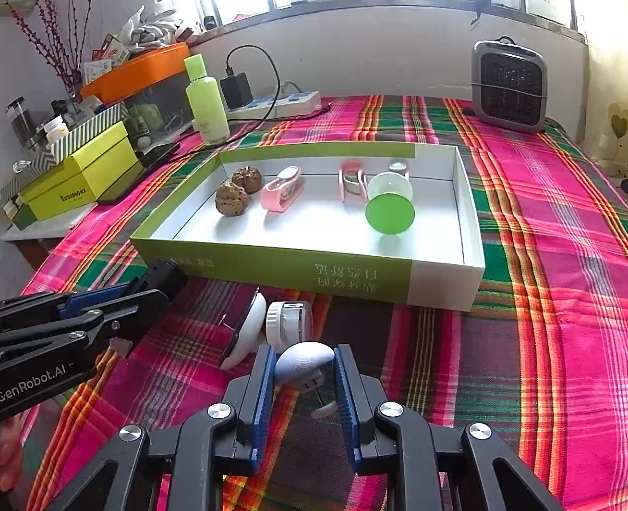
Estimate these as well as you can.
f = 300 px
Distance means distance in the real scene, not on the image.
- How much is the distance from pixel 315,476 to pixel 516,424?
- about 9.8 centimetres
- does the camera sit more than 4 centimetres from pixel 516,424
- yes
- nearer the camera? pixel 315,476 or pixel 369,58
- pixel 315,476
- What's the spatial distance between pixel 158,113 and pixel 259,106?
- about 27.6 centimetres
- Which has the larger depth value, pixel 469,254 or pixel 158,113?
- pixel 158,113
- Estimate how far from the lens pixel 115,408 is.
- about 13.5 centimetres
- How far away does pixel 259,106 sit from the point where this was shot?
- about 47.8 centimetres
